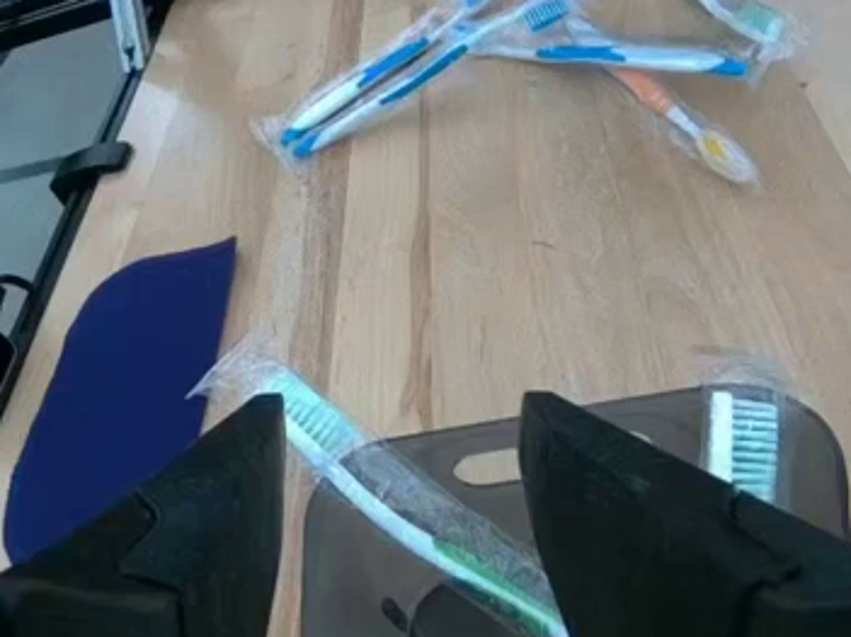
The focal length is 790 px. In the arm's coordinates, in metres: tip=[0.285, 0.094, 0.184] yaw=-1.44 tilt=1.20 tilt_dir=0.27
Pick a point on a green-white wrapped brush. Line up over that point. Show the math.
Green-white wrapped brush: at (393, 500)
Where the gripper would land: below the picture
Offset right in the picture ≈ -0.028 m
Offset up in the picture ≈ 0.052 m
Picture right, in the arm's axes = (cos(yaw), sin(yaw)) = (cos(-1.44), sin(-1.44)) = (0.130, -0.991)
Picture up, in the arm's axes = (-sin(yaw), cos(yaw)) = (0.991, 0.130)
Move = offset right × picture right + offset up × picture up = -0.028 × (0.130, -0.991) + 0.052 × (0.991, 0.130) = (0.048, 0.035) m
New position = tip + move = (0.285, 0.094) + (0.048, 0.035) = (0.333, 0.129) m
Length of the move = √(0.048² + 0.035²) = 0.059 m
Lined up already (within 0.02 m)? 0.059 ≥ 0.02, so no
